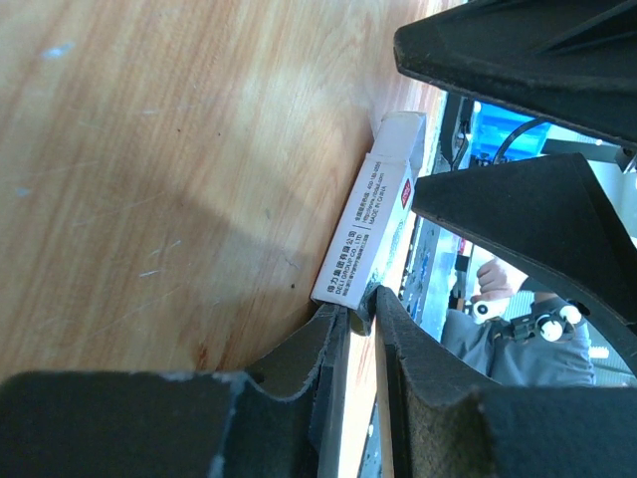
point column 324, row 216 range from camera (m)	0.127
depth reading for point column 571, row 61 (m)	0.095
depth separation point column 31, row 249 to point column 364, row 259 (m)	0.079
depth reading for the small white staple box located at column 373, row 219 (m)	0.134
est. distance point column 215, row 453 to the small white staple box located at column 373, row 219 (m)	0.108
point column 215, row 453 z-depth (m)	0.031
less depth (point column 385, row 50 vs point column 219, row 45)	point column 219, row 45
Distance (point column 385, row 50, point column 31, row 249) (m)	0.137
